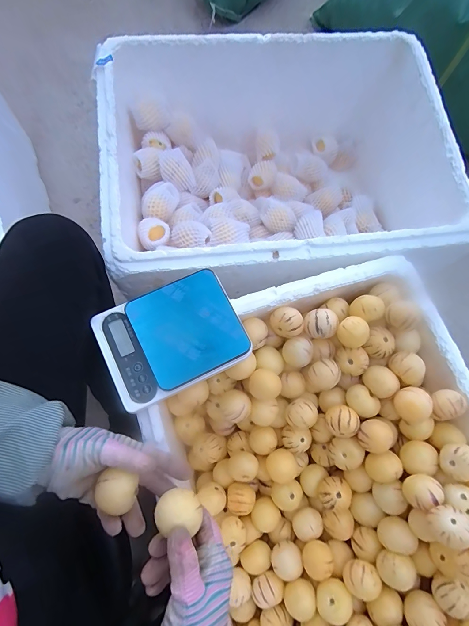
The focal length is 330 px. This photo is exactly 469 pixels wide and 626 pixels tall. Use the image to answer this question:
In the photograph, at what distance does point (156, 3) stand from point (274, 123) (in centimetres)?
72.0

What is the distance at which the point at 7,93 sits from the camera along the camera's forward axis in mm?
915

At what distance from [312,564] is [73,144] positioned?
43.65 inches

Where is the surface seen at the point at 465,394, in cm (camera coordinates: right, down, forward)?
(31.3, 11.2, 44.0)

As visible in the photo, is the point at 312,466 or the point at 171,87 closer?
the point at 312,466

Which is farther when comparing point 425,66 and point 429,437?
point 425,66

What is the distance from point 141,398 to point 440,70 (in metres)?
0.965

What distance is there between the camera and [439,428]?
0.456 metres

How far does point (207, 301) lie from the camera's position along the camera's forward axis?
414 millimetres

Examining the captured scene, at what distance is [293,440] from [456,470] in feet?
0.681

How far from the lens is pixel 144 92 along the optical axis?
0.661 metres

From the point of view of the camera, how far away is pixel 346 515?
466mm

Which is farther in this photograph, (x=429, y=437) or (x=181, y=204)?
(x=181, y=204)

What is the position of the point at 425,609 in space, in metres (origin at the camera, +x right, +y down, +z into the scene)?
(0.242, 0.378, 0.396)

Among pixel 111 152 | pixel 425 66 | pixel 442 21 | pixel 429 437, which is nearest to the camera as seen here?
pixel 429 437

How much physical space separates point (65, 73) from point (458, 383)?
1322 millimetres

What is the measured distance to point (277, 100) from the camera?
71.8 cm

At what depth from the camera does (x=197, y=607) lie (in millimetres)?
256

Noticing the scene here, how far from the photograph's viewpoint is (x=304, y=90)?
2.295ft

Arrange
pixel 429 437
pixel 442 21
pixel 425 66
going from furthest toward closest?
pixel 442 21, pixel 425 66, pixel 429 437

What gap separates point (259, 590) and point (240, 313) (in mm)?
397

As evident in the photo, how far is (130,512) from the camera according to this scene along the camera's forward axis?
1.051ft

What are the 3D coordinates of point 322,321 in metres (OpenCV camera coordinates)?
(0.123, 0.013, 0.457)
